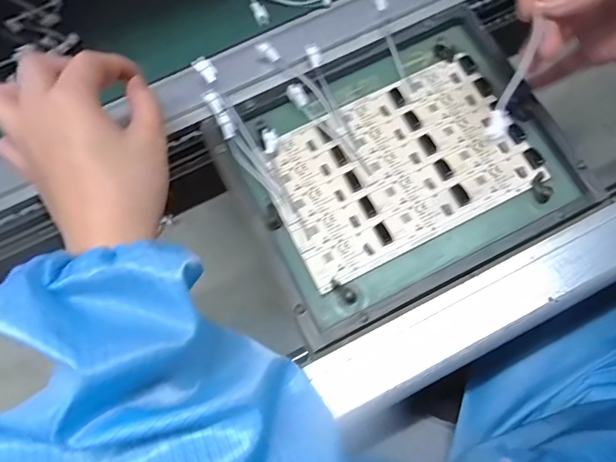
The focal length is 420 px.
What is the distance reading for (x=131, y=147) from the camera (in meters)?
0.263

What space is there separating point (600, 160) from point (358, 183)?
31.2cm

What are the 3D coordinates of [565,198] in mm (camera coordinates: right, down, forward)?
(193, -24, 298)

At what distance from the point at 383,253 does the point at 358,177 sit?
63mm

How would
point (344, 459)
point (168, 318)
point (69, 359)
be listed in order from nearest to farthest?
1. point (69, 359)
2. point (168, 318)
3. point (344, 459)

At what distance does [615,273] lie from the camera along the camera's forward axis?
267 mm

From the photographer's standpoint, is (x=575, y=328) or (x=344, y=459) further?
(x=575, y=328)

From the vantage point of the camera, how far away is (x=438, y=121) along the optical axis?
0.333 meters

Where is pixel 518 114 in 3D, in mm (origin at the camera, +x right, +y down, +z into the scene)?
(164, -90, 319)

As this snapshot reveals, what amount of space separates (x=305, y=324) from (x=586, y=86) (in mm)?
401

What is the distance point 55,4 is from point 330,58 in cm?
24.6

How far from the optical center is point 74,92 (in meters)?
0.259

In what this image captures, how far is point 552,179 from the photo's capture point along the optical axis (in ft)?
1.007

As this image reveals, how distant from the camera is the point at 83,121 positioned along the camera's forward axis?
0.824 feet

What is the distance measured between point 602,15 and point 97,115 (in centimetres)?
31.7

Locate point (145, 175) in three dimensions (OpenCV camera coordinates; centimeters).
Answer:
(-9.2, -3.1, 26.6)

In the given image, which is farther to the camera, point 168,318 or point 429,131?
point 429,131

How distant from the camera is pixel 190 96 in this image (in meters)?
0.366

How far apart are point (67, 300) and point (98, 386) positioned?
52 millimetres

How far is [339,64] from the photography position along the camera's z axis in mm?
355

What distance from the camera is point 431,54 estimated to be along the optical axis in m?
0.354

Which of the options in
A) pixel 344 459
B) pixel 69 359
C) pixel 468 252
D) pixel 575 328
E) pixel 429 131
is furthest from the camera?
pixel 575 328
